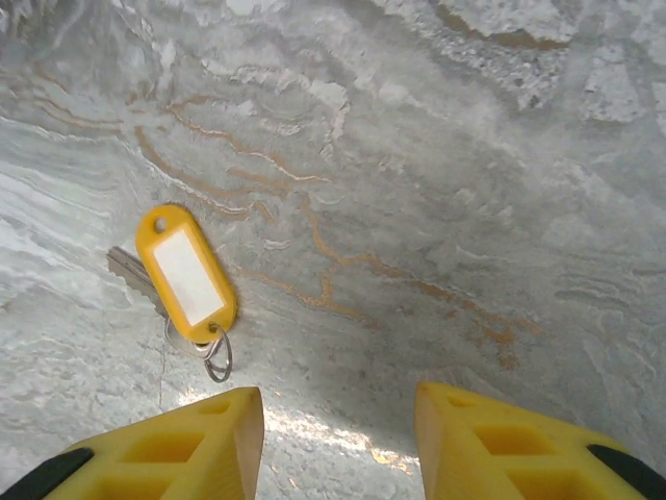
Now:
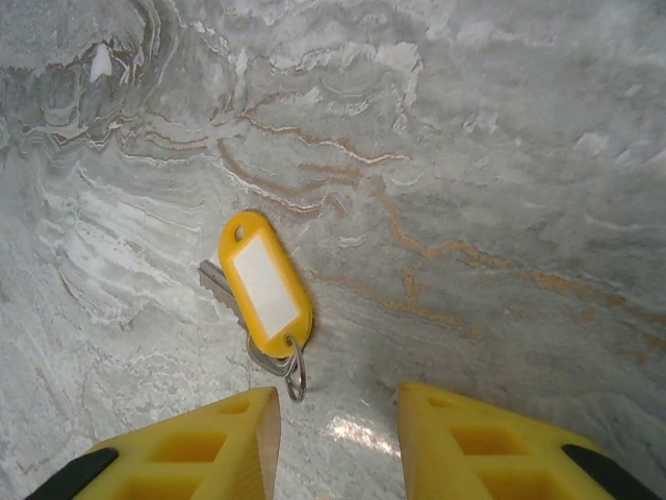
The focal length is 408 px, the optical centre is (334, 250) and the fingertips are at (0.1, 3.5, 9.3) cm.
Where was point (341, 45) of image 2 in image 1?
[278, 69]
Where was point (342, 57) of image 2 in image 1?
[278, 80]
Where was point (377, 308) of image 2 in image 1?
[296, 302]
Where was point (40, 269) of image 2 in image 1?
out of view
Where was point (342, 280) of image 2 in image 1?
[266, 277]
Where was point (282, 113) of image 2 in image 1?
[213, 116]
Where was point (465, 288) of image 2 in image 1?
[370, 290]
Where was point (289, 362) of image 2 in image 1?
[211, 347]
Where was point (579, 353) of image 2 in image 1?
[444, 339]
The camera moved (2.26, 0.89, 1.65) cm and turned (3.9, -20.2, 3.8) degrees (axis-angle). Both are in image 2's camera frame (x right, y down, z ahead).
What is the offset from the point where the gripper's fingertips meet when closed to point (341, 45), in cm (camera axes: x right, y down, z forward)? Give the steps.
In image 1: (278, 69)
Lens distortion: small
With the camera's turn undone = (278, 69) rotated by (-3.9, 20.2, -3.8) degrees = (412, 99)
Disparity in x = 412 - 341 = 71 px
Pixels from centre = 412 - 334 = 78 px
Depth = (focal length * move right - pixels from centre * move ahead) / disparity = (408 * 2.26 - 78 * 1.65) / 71 = (922.08 - 128.7) / 71 = 793.38 / 71 = 11.2 cm
Right of the camera = (x - centre x) * depth / focal length = (341 - 334) * 11.2 / 408 = 0.2 cm
Down from the camera = (y - centre y) * depth / focal length = (45 - 250) * 11.2 / 408 = -5.6 cm
From the fingertips = (right, down, depth) - fingertips = (0.2, -5.6, 11.2) - (0.1, 3.5, 9.3) = (0.1, -9.1, 1.9) cm
Would closing now pinch that exact spot? no
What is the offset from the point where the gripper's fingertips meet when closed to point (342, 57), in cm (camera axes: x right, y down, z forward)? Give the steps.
In image 1: (278, 80)
Lens distortion: small
With the camera's turn undone = (278, 80) rotated by (-3.9, 20.2, -3.8) degrees = (413, 110)
Disparity in x = 413 - 342 = 71 px
Pixels from centre = 413 - 334 = 79 px
Depth = (focal length * move right - pixels from centre * move ahead) / disparity = (408 * 2.26 - 79 * 1.65) / 71 = (922.08 - 130.35) / 71 = 791.73 / 71 = 11.2 cm
Right of the camera = (x - centre x) * depth / focal length = (342 - 334) * 11.2 / 408 = 0.2 cm
Down from the camera = (y - centre y) * depth / focal length = (57 - 250) * 11.2 / 408 = -5.3 cm
From the fingertips = (right, down, depth) - fingertips = (0.2, -5.3, 11.2) - (0.1, 3.5, 9.3) = (0.1, -8.8, 1.9) cm
Would closing now pinch that exact spot? no
